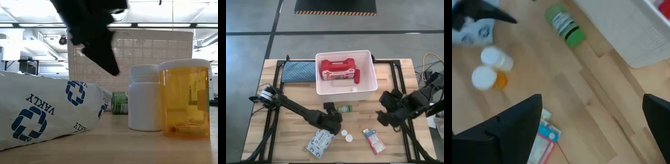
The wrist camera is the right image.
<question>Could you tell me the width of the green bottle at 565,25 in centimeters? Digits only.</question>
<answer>4.2</answer>
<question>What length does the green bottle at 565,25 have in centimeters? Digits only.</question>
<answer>10.2</answer>
